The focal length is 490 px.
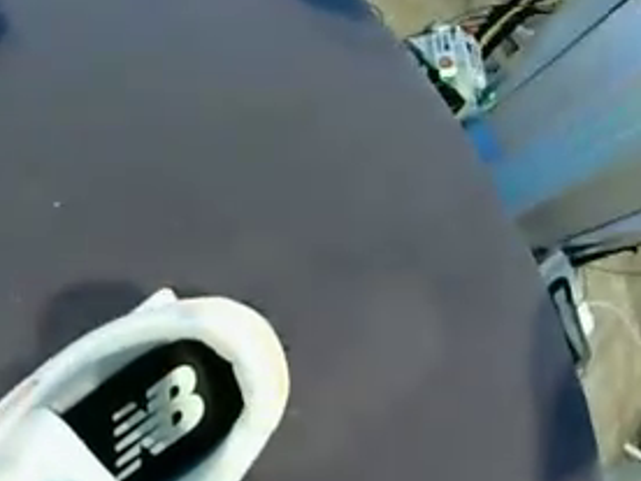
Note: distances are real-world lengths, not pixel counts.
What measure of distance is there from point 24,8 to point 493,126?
67.0 centimetres

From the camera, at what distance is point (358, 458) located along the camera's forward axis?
287 millimetres

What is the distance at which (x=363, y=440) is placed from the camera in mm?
292

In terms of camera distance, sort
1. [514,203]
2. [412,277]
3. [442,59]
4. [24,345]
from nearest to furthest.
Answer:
[24,345] → [412,277] → [514,203] → [442,59]

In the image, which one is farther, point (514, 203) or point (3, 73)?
point (514, 203)

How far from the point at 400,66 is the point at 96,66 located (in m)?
0.244

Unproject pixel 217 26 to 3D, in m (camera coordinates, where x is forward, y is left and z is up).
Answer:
(0.344, 0.066, 0.164)

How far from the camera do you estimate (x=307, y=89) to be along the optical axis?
35.4 centimetres

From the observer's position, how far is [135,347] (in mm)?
180

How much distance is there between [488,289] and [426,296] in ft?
0.209

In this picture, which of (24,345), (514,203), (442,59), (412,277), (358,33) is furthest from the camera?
(442,59)

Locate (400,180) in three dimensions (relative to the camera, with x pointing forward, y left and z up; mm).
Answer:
(361, -61, 45)

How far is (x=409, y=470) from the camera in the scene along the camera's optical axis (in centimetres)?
30.0

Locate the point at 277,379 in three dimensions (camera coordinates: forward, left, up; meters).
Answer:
(0.170, 0.014, -0.049)

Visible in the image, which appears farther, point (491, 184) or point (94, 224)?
point (491, 184)

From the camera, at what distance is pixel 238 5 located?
1.178 feet

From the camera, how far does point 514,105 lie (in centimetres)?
70.8

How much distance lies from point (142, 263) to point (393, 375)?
0.174 metres

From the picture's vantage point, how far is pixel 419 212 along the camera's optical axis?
359 millimetres

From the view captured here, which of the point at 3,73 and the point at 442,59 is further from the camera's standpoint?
the point at 442,59

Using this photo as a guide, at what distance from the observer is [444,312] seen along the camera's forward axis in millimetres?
343

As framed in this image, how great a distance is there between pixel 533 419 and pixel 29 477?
360 mm
